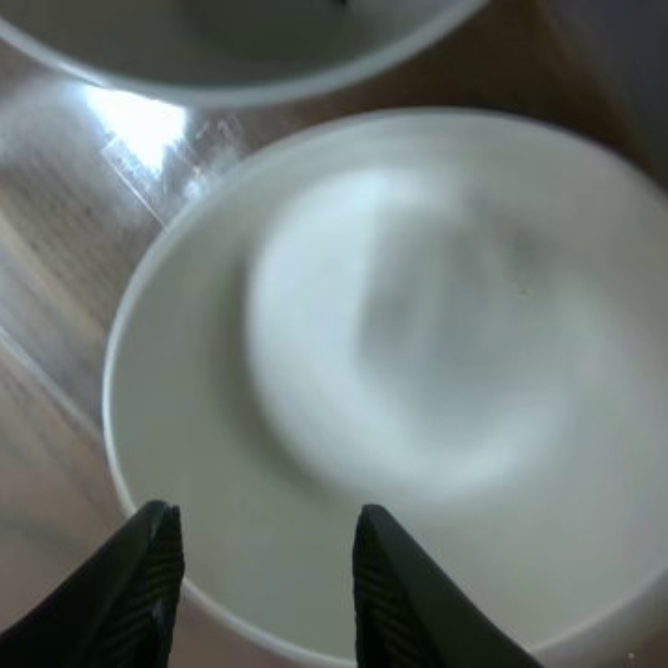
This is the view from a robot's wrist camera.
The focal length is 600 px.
Query: How much more forward travel do the fingers need to be level with the white bowl seen at <193, 52>? Round it.
Result: ~0.08 m.
Query: how much to move the arm left or right and up or down so it lines up with the white bowl seen at <193, 52>
Round it.
Result: Left by 0.02 m and up by 0.07 m.
